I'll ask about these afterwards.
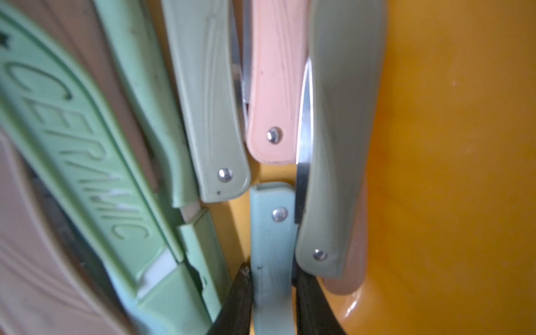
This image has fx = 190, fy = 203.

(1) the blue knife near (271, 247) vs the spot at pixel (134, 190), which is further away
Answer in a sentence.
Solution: Between the blue knife near (271, 247) and the spot at pixel (134, 190), the greater distance from the camera belongs to the blue knife near (271, 247).
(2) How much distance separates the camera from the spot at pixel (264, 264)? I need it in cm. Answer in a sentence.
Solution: Relative to the camera, the spot at pixel (264, 264) sits at a depth of 7.9 cm.
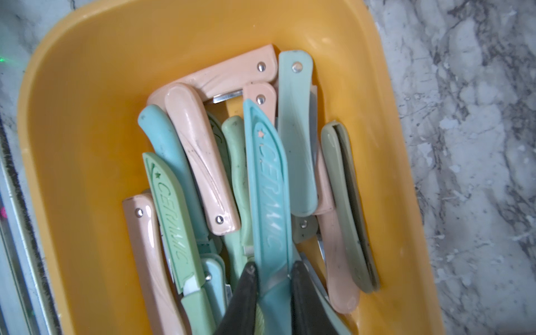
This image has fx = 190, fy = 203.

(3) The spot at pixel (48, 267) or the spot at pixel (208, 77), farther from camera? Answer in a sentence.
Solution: Between the spot at pixel (48, 267) and the spot at pixel (208, 77), the more distant from the lens is the spot at pixel (208, 77).
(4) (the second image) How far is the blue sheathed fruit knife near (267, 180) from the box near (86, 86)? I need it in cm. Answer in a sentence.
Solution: As the crow flies, the blue sheathed fruit knife near (267, 180) to the box near (86, 86) is 10.8 cm.
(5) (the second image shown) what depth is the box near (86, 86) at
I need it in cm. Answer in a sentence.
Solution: The image puts the box near (86, 86) at a depth of 10.0 cm.
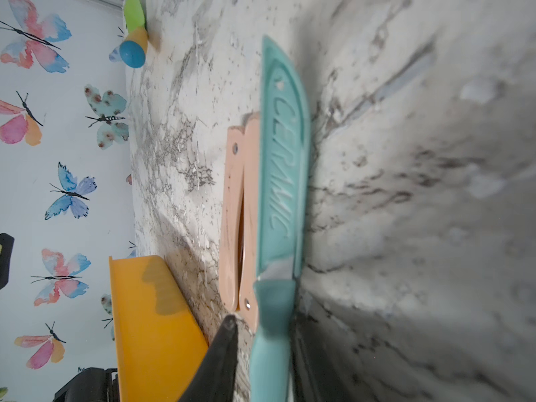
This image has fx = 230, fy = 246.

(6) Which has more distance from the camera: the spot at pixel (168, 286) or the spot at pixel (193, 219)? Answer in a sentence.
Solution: Comparing the spot at pixel (193, 219) with the spot at pixel (168, 286), the object at greater depth is the spot at pixel (168, 286).
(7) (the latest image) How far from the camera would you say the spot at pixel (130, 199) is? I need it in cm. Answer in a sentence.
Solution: Looking through the camera, the spot at pixel (130, 199) is about 64.2 cm away.
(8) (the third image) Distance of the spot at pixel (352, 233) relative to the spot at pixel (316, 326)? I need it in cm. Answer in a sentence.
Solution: The vector from the spot at pixel (316, 326) to the spot at pixel (352, 233) has a length of 4.1 cm.
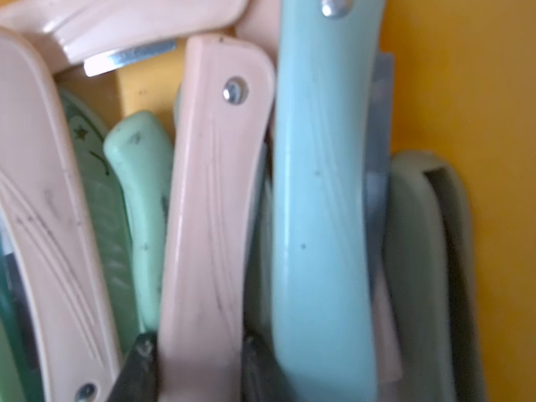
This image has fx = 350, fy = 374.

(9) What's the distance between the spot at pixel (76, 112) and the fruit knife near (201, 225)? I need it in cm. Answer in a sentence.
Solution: The fruit knife near (201, 225) lies at a distance from the spot at pixel (76, 112) of about 4.6 cm.
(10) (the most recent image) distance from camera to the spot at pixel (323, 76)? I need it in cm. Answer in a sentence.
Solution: The estimated depth of the spot at pixel (323, 76) from the camera is 7.3 cm.
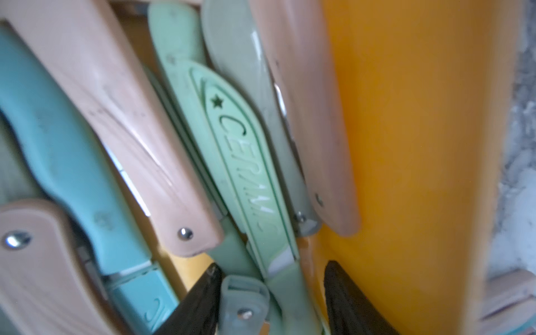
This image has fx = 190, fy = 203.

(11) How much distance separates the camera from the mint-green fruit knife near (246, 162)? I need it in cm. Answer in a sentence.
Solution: From the viewpoint of this photo, the mint-green fruit knife near (246, 162) is 6.8 cm away.
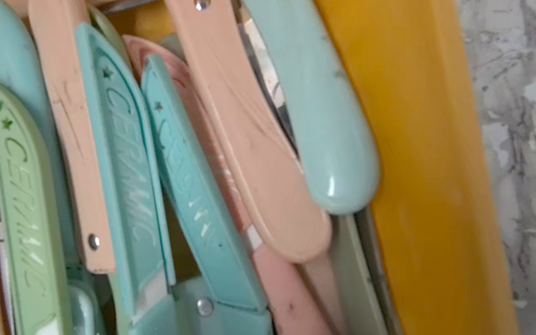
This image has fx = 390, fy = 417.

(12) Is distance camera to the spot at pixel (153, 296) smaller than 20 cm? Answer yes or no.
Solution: yes
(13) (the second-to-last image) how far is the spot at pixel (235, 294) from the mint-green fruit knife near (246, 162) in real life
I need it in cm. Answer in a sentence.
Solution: Going straight from the mint-green fruit knife near (246, 162) to the spot at pixel (235, 294) covers 5.3 cm.
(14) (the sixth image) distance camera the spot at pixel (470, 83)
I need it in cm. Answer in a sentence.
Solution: The depth of the spot at pixel (470, 83) is 10.6 cm.
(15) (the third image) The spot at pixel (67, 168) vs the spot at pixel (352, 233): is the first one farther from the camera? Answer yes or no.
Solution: yes
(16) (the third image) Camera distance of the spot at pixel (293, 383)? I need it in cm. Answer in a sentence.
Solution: The distance between the camera and the spot at pixel (293, 383) comes out to 9.8 cm.
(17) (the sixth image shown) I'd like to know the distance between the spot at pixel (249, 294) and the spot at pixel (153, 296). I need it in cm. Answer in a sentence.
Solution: Going straight from the spot at pixel (249, 294) to the spot at pixel (153, 296) covers 3.2 cm.
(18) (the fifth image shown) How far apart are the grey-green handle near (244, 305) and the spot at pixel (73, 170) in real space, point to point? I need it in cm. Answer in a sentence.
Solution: Between the grey-green handle near (244, 305) and the spot at pixel (73, 170), the distance is 8.1 cm.
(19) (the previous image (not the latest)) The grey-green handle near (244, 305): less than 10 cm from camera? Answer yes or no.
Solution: yes
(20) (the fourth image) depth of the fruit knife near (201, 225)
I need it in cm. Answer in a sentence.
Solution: From the lens, the fruit knife near (201, 225) is about 7.7 cm away.
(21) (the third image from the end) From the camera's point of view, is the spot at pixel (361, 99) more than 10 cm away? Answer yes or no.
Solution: no
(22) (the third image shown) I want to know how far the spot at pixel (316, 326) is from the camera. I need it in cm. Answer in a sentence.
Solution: The camera sees the spot at pixel (316, 326) at a depth of 9.2 cm.
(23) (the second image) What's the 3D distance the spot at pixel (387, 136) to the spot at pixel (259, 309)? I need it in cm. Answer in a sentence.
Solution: The segment joining the spot at pixel (387, 136) and the spot at pixel (259, 309) has a length of 8.8 cm.
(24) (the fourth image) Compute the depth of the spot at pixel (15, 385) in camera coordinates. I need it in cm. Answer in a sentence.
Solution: The distance from the camera to the spot at pixel (15, 385) is 7.5 cm.
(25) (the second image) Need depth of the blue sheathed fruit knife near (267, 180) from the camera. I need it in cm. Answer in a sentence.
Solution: In camera coordinates, the blue sheathed fruit knife near (267, 180) has a depth of 8.8 cm.
